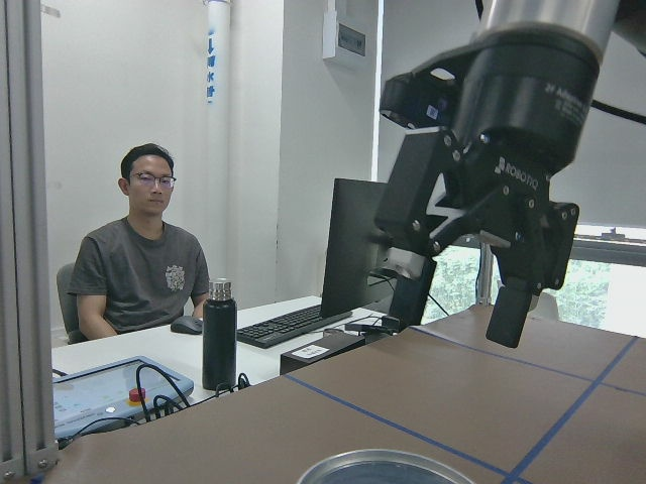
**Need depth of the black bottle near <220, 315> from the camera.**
Around 37.7in.

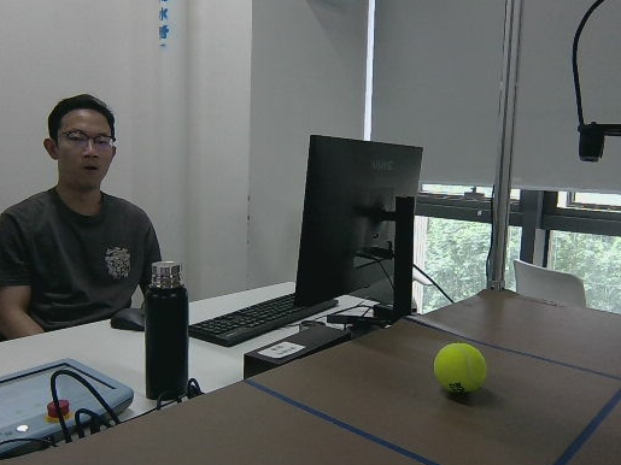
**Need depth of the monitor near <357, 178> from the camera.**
Around 44.3in.

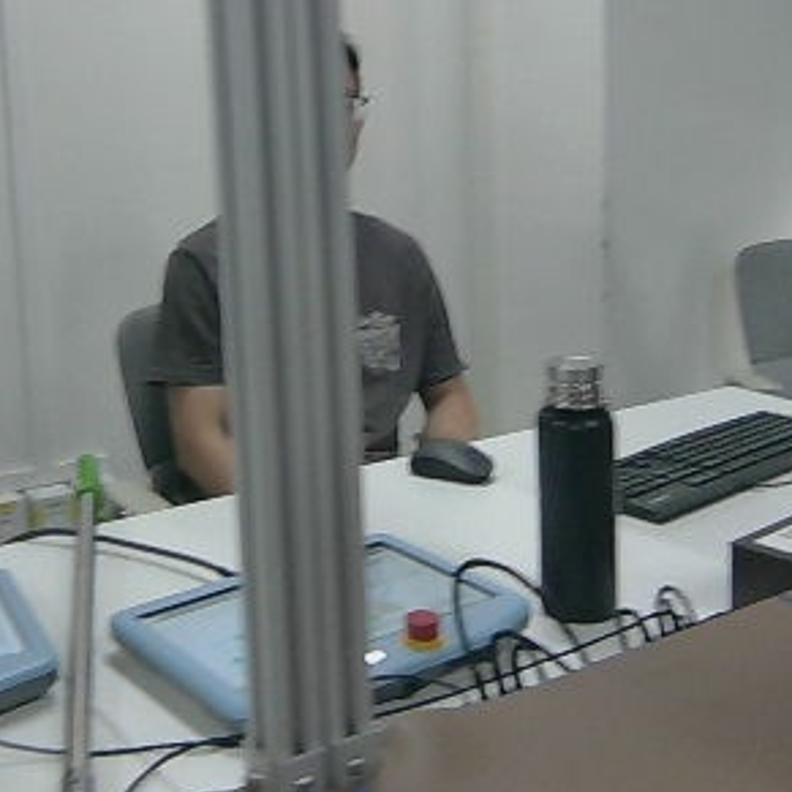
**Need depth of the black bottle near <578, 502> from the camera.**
Around 42.6in.

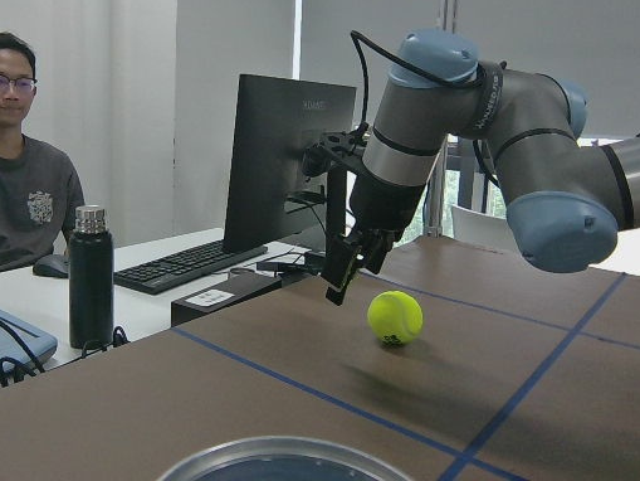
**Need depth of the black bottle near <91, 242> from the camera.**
Around 36.0in.

